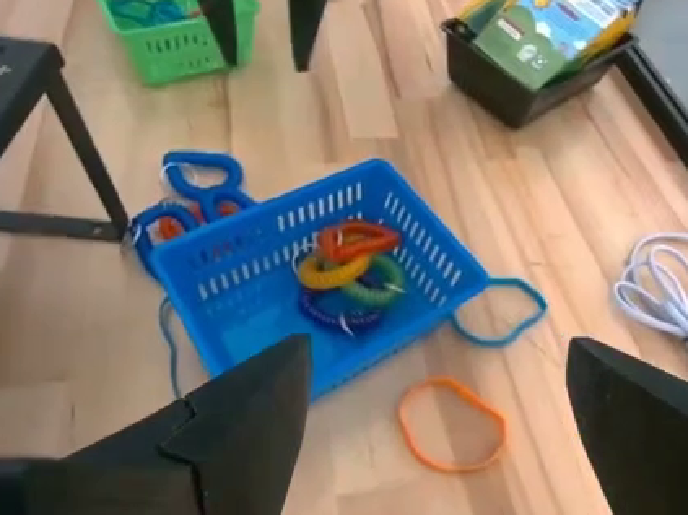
point-to-point distance the yellow-green crayon box at (544, 26)–point (387, 199): 21.1 cm
point (342, 294) distance to camera: 33.4 cm
depth of the yellow-green crayon box at (544, 26): 41.1 cm
further back: point (168, 392) or point (117, 93): point (117, 93)
estimated depth of point (387, 199): 34.1 cm
far object point (547, 307) vs point (662, 91): point (662, 91)
viewer distance to point (295, 371): 9.2 cm
